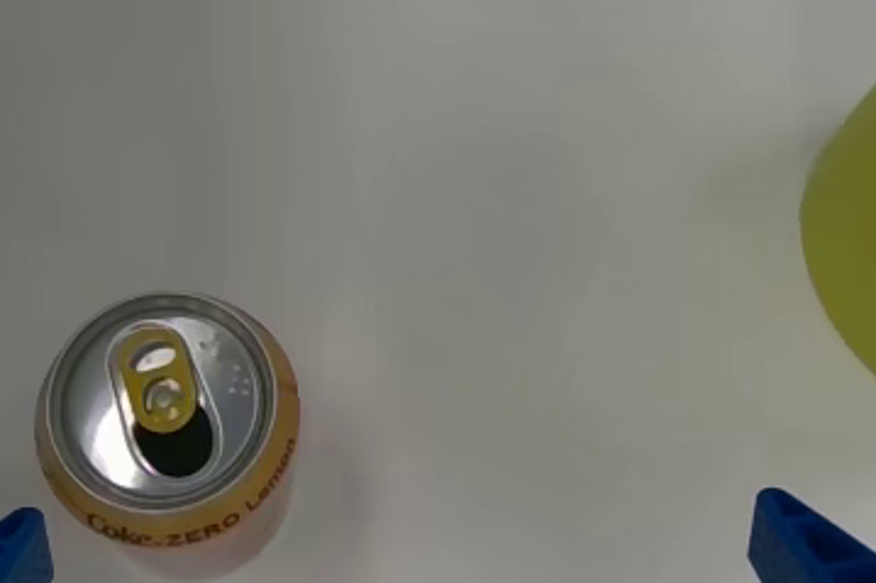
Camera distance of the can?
0.231 meters
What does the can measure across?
0.064 meters
